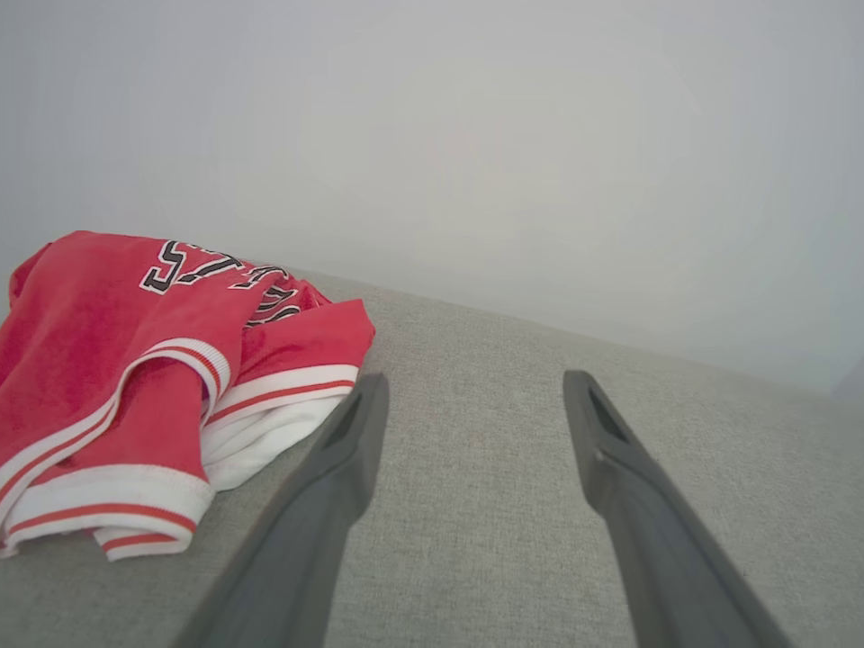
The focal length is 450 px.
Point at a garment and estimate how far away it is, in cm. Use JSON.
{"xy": [174, 358], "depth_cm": 19.3}
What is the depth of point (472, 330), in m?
0.391
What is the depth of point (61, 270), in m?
0.238
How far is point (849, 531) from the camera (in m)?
0.285
